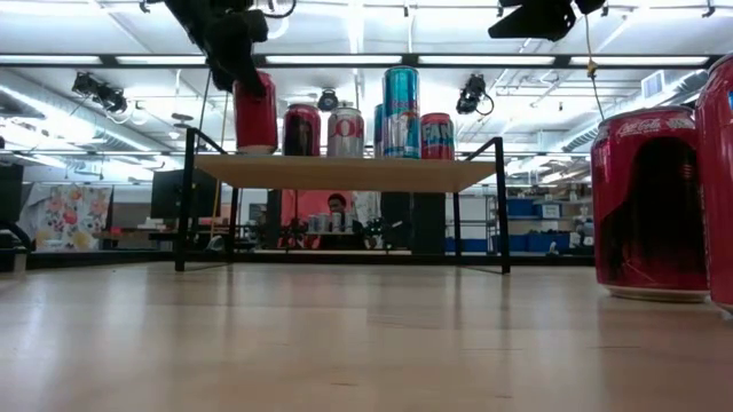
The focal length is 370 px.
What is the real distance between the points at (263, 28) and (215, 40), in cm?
11.4
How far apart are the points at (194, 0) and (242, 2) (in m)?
0.098
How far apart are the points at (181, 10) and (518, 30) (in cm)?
46.8
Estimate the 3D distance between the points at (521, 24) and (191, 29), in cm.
45.6
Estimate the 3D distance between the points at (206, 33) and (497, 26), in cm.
36.4
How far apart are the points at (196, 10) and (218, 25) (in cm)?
8.9
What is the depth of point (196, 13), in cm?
54.7
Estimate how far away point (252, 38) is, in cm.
60.9
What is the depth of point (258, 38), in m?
0.616
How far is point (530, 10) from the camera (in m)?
0.414
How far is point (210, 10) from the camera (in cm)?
55.7
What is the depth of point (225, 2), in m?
0.596
